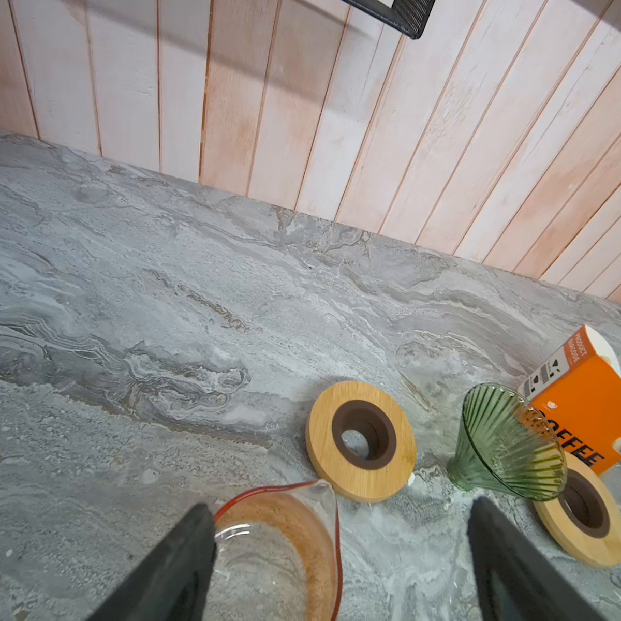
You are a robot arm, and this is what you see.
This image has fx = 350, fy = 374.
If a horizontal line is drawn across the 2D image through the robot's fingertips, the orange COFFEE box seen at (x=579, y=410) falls above it.
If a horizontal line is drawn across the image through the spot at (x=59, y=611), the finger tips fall above it.
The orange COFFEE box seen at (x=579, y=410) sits 14.7 inches from the camera.
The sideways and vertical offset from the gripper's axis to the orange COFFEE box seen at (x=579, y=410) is 10.3 inches right and 6.3 inches down.
